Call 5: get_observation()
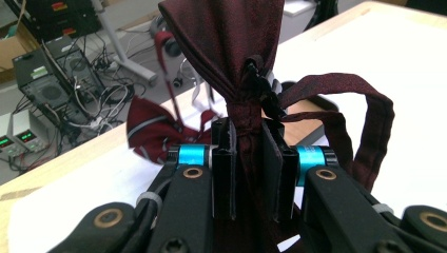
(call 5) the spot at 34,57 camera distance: 1.28 m
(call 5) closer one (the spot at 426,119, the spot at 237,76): the spot at 237,76
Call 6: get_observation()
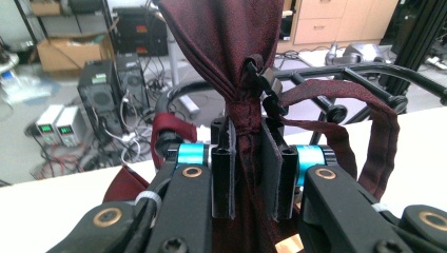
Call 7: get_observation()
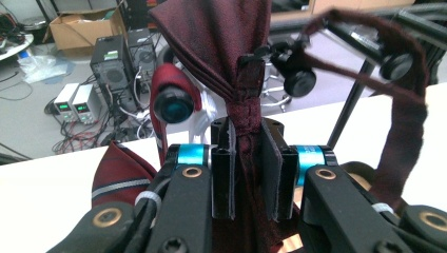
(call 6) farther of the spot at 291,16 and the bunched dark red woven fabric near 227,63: the spot at 291,16
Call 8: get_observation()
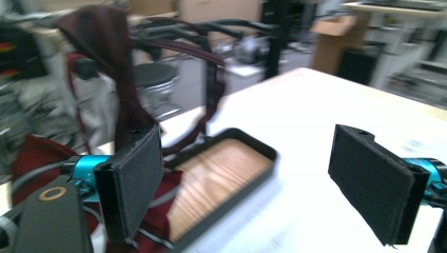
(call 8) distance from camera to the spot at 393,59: 1.75 m
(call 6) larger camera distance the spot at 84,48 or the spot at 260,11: the spot at 84,48
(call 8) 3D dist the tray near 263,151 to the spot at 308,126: 0.14 m
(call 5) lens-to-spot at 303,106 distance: 0.35 m
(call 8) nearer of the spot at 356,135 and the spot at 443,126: the spot at 356,135
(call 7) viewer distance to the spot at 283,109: 1.43 m
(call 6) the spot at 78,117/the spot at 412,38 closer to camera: the spot at 412,38
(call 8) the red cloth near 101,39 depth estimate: 0.15 m
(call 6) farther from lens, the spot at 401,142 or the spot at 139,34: the spot at 139,34
